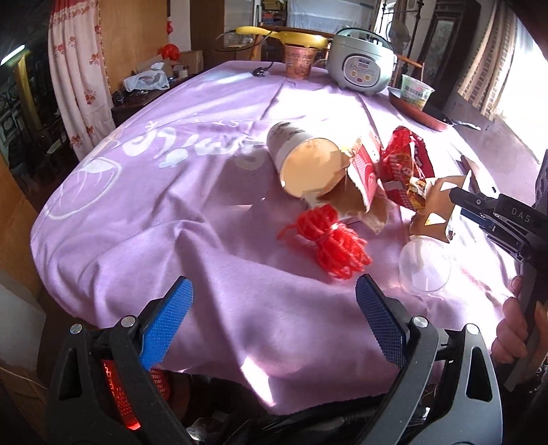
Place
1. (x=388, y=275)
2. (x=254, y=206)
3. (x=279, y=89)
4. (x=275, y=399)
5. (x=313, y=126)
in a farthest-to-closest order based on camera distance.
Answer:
(x=279, y=89), (x=313, y=126), (x=254, y=206), (x=388, y=275), (x=275, y=399)

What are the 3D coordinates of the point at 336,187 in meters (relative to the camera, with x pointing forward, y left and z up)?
(0.210, -0.064, 0.033)

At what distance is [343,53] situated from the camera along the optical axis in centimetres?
44.8

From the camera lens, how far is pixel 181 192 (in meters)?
0.216

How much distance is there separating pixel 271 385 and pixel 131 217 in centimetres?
21.2

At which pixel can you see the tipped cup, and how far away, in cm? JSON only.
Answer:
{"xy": [301, 161], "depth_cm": 19.8}

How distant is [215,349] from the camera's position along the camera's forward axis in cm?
12.2

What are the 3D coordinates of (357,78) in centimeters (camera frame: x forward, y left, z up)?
(48.1, -24.1, 41.2)

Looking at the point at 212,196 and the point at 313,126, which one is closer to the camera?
the point at 212,196

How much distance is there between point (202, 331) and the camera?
0.128m

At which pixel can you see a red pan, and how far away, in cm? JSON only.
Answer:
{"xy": [425, 118], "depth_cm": 44.5}

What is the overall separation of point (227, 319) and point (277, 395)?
7.1cm

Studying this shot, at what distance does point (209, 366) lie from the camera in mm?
122

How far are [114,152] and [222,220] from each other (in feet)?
0.757

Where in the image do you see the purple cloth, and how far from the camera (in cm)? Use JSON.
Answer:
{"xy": [154, 223], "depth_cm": 19.3}

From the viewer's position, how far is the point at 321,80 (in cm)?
56.7

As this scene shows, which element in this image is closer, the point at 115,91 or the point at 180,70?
the point at 115,91

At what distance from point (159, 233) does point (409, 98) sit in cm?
69.9

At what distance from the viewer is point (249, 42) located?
6.630 feet

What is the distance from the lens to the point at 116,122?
1340 millimetres
